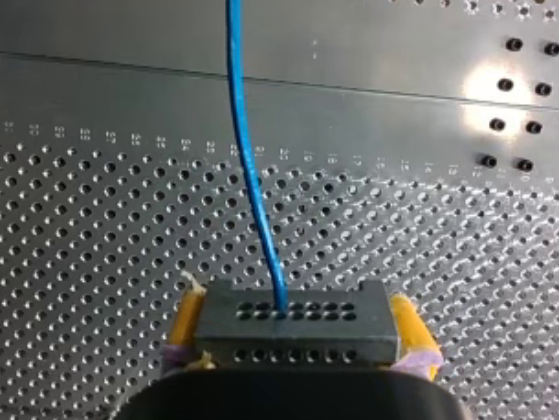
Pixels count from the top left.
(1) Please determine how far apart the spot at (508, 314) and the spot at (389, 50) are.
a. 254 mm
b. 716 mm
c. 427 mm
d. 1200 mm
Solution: a.
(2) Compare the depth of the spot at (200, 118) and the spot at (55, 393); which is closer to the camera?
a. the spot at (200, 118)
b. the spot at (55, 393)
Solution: a.
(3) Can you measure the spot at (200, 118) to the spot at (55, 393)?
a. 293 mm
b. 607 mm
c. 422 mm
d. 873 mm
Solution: a.
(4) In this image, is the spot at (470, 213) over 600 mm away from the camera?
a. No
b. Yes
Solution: a.
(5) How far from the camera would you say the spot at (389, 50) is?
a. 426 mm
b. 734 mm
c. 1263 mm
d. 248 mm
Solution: a.
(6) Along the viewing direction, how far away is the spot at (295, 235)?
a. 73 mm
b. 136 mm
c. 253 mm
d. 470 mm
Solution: d.
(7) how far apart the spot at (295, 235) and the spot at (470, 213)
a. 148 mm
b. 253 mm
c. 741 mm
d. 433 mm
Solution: a.
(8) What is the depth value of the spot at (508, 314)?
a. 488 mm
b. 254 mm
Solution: a.
